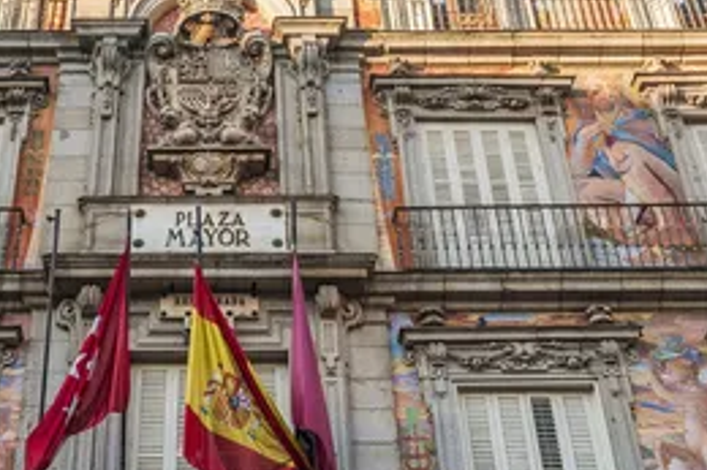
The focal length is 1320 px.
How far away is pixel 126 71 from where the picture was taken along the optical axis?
16.3m

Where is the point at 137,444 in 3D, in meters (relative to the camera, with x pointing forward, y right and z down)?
(13.24, -2.16, 2.09)

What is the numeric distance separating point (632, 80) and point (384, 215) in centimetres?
399

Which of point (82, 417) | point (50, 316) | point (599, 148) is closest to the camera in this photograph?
point (82, 417)

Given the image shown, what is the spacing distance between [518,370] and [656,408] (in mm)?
1419

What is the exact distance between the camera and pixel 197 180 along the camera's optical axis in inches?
604

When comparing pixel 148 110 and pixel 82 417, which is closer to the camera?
pixel 82 417

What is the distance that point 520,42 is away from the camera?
56.1 feet

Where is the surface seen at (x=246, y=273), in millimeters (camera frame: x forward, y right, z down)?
(14180, -1151, 406)

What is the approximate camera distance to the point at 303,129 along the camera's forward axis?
52.3 feet

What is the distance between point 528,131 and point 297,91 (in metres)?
2.87

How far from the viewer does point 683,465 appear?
44.7 ft

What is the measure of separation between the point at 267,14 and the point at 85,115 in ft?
9.90

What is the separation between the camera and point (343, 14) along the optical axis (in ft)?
56.9

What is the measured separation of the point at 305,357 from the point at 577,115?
5.90m

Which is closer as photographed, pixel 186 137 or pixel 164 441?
pixel 164 441

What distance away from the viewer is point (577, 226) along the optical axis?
50.5 feet

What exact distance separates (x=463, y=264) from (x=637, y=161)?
9.26 ft

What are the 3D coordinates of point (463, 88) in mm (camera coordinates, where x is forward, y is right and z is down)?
(16622, 1359, -1832)

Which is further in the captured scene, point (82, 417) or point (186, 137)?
point (186, 137)

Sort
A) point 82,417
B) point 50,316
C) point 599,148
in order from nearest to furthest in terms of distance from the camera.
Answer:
point 82,417
point 50,316
point 599,148

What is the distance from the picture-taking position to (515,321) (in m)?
14.4

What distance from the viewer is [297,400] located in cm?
1230
